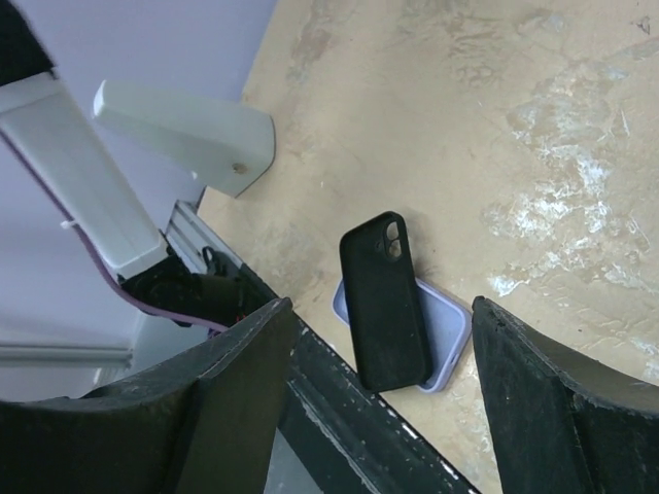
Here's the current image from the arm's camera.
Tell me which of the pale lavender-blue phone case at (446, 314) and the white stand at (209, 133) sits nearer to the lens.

That's the pale lavender-blue phone case.

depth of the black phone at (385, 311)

39.4 cm.

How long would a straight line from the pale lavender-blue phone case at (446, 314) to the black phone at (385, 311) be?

~5.7 cm

